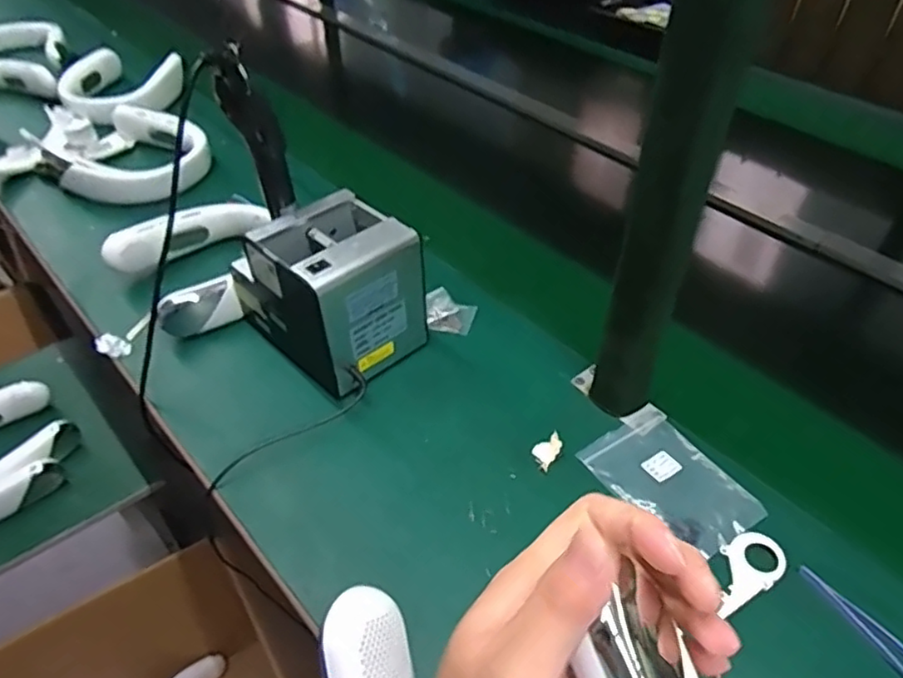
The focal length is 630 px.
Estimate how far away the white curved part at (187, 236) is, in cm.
81.6
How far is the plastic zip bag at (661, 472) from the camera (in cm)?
59.0
